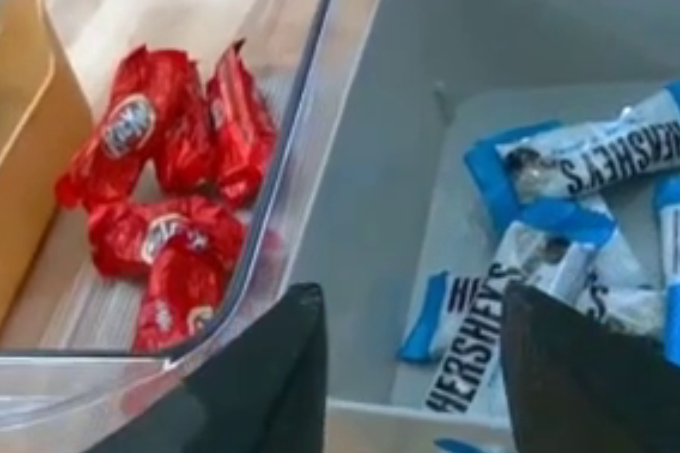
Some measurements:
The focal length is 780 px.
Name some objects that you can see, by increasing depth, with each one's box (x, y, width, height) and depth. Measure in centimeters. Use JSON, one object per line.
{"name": "blue white candy bar", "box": [424, 201, 189, 216], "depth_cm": 24.2}
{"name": "red wrapped candy", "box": [132, 230, 98, 125], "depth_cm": 29.3}
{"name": "red wrapped candy", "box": [89, 197, 158, 81], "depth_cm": 31.9}
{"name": "red wrapped candy", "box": [153, 62, 62, 132], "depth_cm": 33.7}
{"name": "red wrapped candy", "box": [208, 43, 67, 163], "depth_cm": 34.0}
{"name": "red wrapped candy", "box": [55, 48, 139, 161], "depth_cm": 35.4}

